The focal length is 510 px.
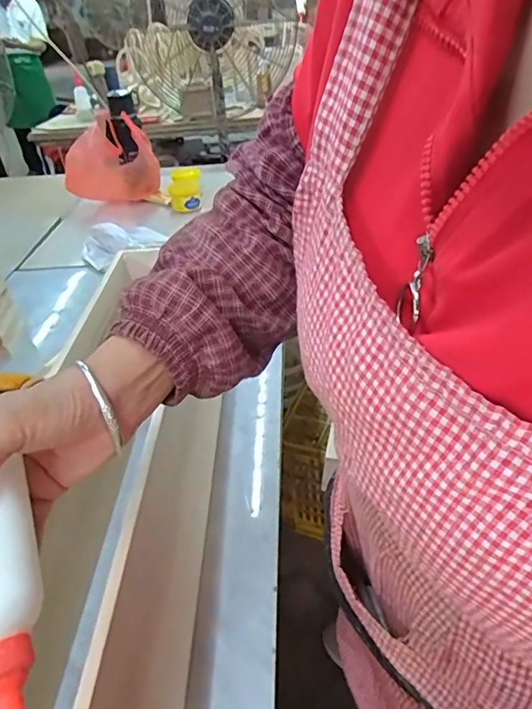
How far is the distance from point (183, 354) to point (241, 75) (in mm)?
2520

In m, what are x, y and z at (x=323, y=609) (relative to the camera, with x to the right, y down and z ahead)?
(0.126, 0.561, 1.126)

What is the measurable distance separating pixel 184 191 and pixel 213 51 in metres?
0.661

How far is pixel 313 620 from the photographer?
1.109m

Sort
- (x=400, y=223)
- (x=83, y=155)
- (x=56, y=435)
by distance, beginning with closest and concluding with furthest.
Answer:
(x=400, y=223) → (x=56, y=435) → (x=83, y=155)

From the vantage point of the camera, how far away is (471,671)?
270 millimetres

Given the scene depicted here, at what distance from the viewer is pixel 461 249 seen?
0.148 m

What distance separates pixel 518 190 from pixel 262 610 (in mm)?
455

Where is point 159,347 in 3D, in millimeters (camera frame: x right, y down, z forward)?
(-65, -4, 311)

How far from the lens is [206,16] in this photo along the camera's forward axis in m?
1.615

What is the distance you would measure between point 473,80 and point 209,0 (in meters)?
1.786

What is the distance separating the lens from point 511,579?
15.9 cm

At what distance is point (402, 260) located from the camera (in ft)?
0.634

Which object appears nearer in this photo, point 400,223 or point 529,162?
point 529,162

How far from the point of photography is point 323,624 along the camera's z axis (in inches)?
43.38

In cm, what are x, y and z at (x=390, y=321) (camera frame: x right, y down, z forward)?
(4.3, -1.2, 17.8)

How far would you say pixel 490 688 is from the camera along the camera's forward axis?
0.265 meters

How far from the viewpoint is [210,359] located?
0.325m

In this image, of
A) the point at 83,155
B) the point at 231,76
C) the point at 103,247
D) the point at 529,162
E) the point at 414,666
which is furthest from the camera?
the point at 231,76

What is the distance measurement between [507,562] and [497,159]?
11.8 cm

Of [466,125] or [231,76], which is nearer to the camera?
[466,125]

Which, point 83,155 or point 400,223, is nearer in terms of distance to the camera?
point 400,223

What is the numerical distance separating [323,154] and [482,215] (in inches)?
4.15
